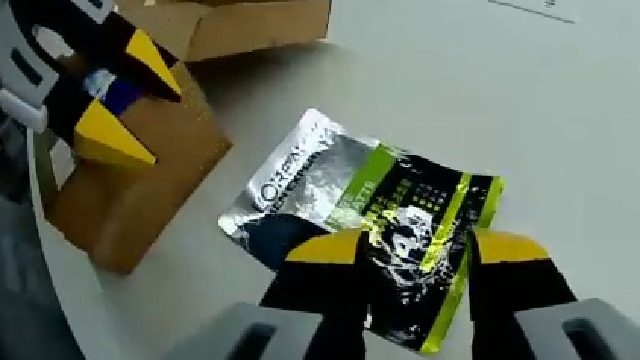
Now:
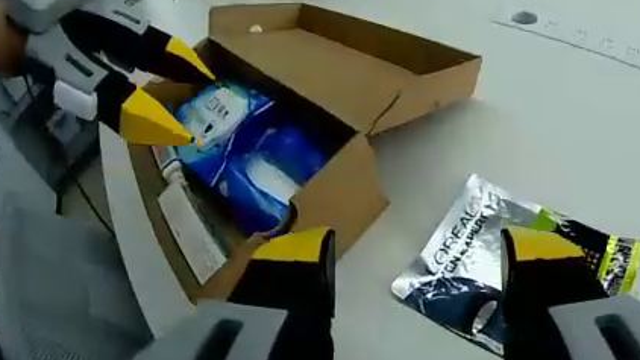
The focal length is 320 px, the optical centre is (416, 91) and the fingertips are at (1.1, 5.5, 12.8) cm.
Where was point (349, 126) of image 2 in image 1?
[174, 57]
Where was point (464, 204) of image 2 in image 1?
[296, 139]
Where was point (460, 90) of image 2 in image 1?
[304, 31]
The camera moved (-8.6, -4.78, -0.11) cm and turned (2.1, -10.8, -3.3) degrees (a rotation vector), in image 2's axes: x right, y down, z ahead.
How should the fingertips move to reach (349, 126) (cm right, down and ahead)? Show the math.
In image 1: (174, 57)
Lens distortion: too large to triangulate
Estimated depth: about 20.4 cm
Right of the camera = (x - centre x) * depth / focal length = (349 - 416) * 20.4 / 320 = -4.3 cm
Down from the camera = (y - centre y) * depth / focal length = (126 - 91) * 20.4 / 320 = 2.2 cm
Offset = (right, down, depth) - fingertips = (-4.3, 2.2, 20.4) - (1.1, 5.5, 12.8) = (-5.4, -3.3, 7.6) cm
Would closing now pinch that exact spot? no
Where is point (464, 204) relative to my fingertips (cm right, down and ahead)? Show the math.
In image 1: (296, 139)
Lens distortion: too large to triangulate
Estimated depth: about 24.5 cm
Right of the camera: about 3.9 cm
Down from the camera: about 9.1 cm
Offset = (right, down, depth) - fingertips = (3.9, 9.1, 24.5) - (1.1, 5.5, 12.8) = (2.8, 3.6, 11.7) cm
Would closing now pinch that exact spot? no
